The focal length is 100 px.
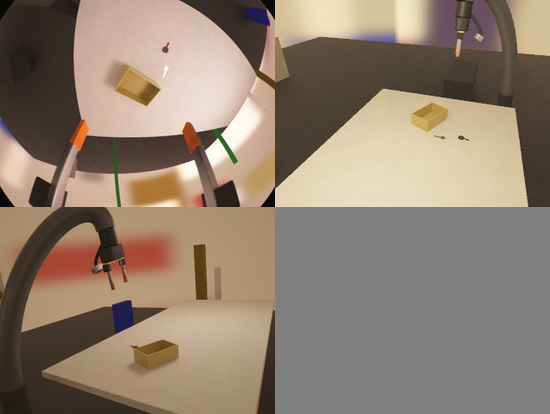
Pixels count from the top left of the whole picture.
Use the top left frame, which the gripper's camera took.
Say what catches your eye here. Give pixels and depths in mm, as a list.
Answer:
- bin [136,86]: 445 mm
- key [165,48]: 359 mm

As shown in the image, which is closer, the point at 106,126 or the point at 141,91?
the point at 141,91

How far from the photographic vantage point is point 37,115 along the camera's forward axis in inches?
50.57

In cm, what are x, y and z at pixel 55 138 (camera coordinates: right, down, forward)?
(-197.5, 85.1, 174.0)

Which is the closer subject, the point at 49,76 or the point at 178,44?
the point at 178,44

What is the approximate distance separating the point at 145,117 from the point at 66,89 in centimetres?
124.0

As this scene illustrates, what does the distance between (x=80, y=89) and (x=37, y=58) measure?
4.264 feet

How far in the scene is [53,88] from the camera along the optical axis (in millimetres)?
1093

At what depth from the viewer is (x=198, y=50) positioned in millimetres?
376

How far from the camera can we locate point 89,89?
1.370 ft

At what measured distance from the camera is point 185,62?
1.340 feet

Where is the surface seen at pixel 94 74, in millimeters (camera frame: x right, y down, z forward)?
(-182, -119, 383)

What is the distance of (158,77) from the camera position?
0.439m

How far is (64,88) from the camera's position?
1.139m

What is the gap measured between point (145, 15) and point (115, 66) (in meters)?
0.242

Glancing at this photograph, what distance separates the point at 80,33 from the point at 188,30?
44.6 cm

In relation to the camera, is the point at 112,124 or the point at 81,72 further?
the point at 112,124

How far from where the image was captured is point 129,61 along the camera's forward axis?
375mm
